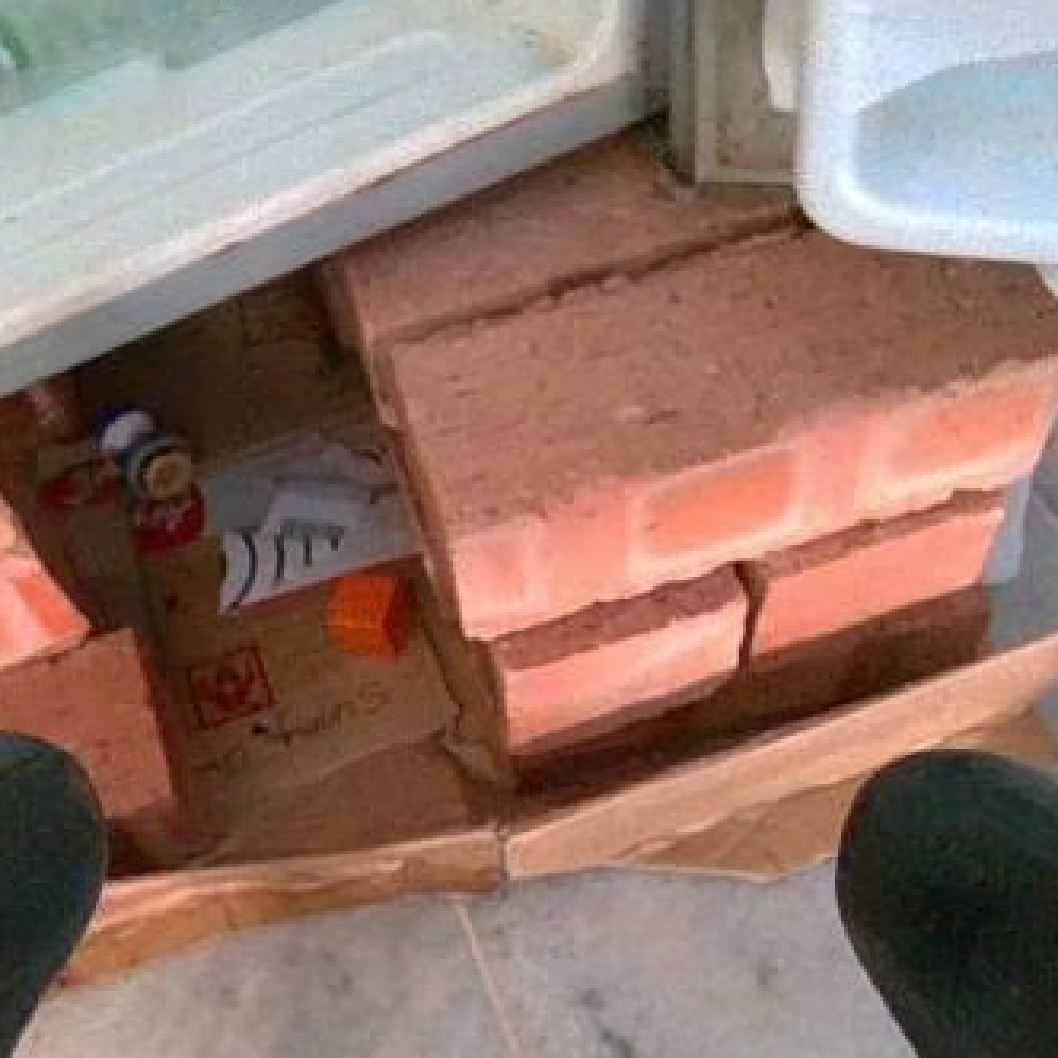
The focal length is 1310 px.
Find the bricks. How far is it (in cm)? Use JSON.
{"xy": [689, 444], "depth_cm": 39.1}
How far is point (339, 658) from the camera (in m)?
0.59
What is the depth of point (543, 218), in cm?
44.0
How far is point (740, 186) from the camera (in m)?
0.42
